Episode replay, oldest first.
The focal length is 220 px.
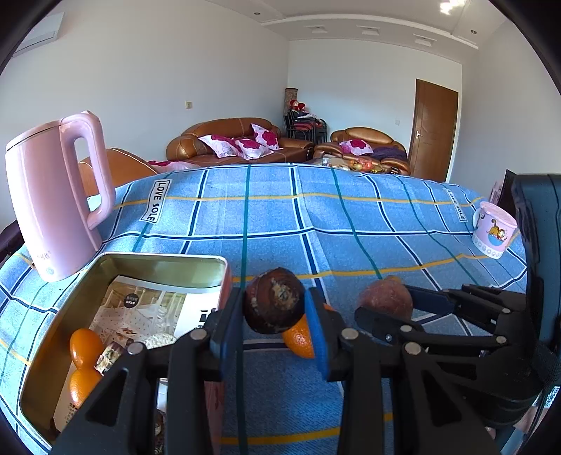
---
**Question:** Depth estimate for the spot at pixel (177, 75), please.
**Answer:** Around 179.4 centimeters

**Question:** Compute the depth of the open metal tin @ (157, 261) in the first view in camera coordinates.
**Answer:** Around 18.5 centimeters

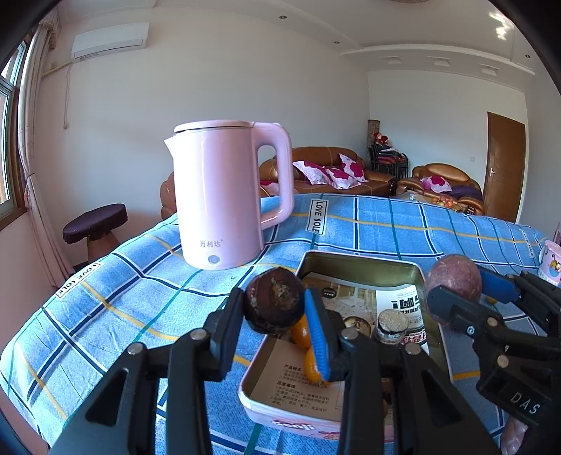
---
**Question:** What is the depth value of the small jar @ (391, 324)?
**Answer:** Around 16.5 centimeters

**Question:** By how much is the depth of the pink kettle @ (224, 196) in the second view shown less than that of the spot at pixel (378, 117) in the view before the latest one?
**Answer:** 292.6 centimeters

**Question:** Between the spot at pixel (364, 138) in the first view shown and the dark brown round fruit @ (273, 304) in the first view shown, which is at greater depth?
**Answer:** The spot at pixel (364, 138) in the first view shown

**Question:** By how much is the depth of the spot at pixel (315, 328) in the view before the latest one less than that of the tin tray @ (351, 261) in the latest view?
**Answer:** 17.0 centimeters

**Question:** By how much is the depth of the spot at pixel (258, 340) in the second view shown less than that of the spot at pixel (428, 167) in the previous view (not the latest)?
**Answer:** 301.9 centimeters

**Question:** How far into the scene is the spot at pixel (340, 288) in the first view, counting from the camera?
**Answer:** Around 20.9 centimeters

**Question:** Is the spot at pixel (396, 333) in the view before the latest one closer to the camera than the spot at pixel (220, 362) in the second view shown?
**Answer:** Nope

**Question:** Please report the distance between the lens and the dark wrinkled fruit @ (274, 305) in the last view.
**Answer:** Around 11.3 centimeters

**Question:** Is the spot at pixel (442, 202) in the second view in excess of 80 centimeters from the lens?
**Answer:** Yep

